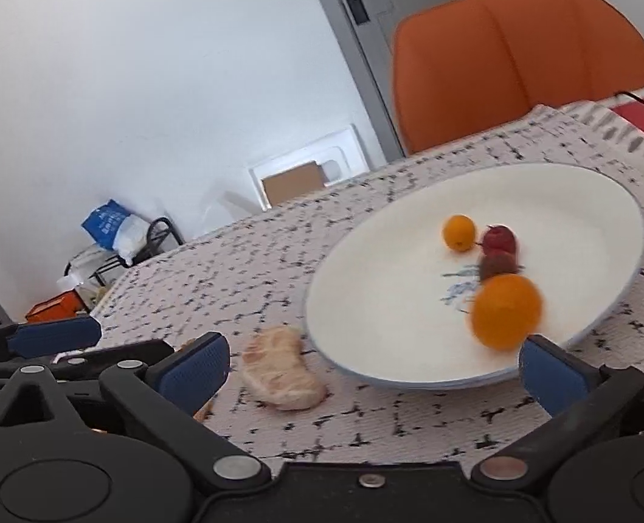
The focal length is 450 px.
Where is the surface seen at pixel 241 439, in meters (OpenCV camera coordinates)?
(-0.050, 0.106, 0.254)

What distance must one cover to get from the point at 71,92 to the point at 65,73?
92 mm

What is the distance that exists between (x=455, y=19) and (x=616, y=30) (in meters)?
0.29

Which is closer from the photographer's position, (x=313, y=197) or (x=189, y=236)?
(x=313, y=197)

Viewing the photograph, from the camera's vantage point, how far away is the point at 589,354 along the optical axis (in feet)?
0.63

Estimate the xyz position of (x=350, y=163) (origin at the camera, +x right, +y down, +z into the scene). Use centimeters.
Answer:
(11.0, -38.3, 175.9)

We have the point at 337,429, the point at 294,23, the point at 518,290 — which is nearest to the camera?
the point at 518,290

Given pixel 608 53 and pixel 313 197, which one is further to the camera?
pixel 608 53

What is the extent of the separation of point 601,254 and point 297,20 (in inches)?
62.97

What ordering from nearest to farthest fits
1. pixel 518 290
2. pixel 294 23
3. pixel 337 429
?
1. pixel 518 290
2. pixel 337 429
3. pixel 294 23

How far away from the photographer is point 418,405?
221mm

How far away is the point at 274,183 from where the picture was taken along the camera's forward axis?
1.81 meters

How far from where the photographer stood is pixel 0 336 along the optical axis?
19.9 centimetres

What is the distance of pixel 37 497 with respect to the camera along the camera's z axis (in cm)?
4.6

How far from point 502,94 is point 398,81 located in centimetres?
18.8

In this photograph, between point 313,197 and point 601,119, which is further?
point 313,197

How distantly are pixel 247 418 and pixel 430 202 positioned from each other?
0.20m

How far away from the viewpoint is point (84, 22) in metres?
1.59

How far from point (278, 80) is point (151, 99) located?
57.1 cm

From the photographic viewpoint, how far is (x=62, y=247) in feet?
7.18

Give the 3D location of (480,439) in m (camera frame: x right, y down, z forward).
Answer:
(0.069, 0.082, 0.185)

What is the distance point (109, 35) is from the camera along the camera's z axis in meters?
1.62

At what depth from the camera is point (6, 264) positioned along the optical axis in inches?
91.69
